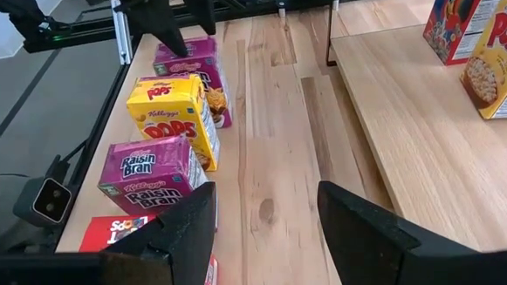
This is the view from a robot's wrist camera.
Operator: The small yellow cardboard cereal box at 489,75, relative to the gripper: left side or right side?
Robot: Right
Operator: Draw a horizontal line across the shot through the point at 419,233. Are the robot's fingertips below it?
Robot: No
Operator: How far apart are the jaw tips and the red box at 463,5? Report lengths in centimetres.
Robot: 35.2 cm
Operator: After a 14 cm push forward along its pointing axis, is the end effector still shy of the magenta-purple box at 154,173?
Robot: No
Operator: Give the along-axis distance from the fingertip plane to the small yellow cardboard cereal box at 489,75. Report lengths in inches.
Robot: 7.6 in
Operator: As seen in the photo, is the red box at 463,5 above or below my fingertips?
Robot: Above
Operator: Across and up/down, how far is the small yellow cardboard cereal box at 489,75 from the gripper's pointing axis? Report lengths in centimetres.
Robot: Right: 23.5 cm, up: 2.2 cm
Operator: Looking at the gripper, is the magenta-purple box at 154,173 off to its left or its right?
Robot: Left
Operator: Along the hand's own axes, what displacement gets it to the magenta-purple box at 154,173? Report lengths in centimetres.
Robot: Left: 8.1 cm, down: 4.3 cm, forward: 10.3 cm
